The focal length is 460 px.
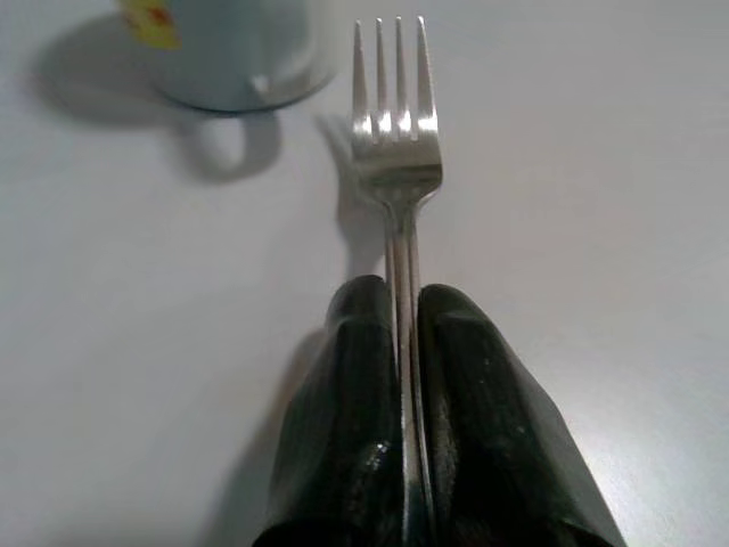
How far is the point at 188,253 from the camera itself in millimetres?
126

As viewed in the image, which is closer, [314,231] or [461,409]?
[461,409]

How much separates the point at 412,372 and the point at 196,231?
0.08 metres

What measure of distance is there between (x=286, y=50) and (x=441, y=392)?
12.1cm

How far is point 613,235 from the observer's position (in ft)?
0.43

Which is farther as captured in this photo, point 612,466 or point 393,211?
point 393,211

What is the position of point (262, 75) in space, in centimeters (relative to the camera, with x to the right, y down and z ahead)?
(-3.2, -6.1, 14.7)

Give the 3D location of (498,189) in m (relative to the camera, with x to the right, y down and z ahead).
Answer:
(0.039, -0.023, 0.135)

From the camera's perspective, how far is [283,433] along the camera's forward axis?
0.07 metres

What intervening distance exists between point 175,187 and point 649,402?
0.457 feet

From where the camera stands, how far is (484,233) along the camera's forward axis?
12.8 cm

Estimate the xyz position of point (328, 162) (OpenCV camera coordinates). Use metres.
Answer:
(-0.011, -0.033, 0.145)

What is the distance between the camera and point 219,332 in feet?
0.37

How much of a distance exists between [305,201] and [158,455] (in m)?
0.08

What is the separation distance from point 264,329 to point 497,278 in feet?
0.20

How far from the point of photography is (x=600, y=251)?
128 millimetres

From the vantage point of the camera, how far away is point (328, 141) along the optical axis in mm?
150

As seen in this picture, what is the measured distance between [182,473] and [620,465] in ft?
0.30

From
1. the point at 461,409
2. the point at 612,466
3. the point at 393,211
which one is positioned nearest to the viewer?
the point at 461,409

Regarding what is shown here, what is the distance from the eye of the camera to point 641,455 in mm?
99

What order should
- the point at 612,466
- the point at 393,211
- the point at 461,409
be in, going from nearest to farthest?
the point at 461,409
the point at 612,466
the point at 393,211

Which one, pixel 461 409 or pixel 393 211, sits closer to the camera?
pixel 461 409

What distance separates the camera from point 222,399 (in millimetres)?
103
